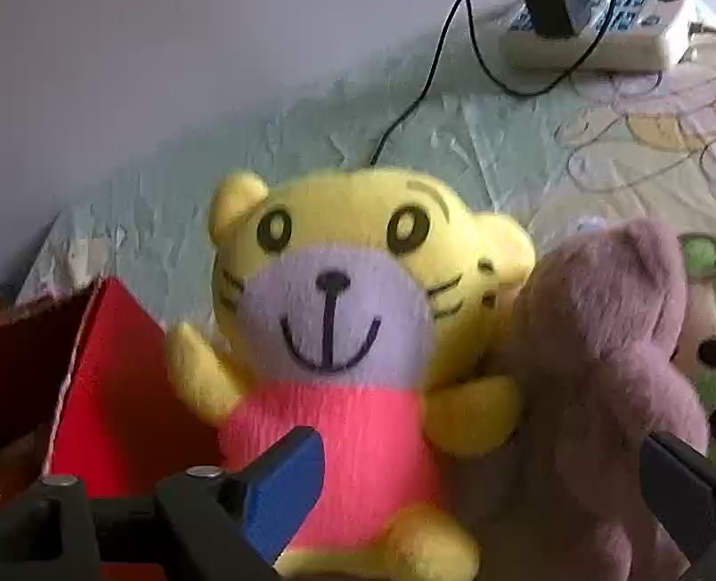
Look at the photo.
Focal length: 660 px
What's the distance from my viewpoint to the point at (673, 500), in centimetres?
9.9 centimetres
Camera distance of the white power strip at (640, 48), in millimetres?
444 millimetres
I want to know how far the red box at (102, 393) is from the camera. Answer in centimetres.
30.3 centimetres
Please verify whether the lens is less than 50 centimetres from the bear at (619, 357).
yes
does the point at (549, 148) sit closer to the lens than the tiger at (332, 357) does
no
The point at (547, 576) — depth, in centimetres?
25.4 centimetres
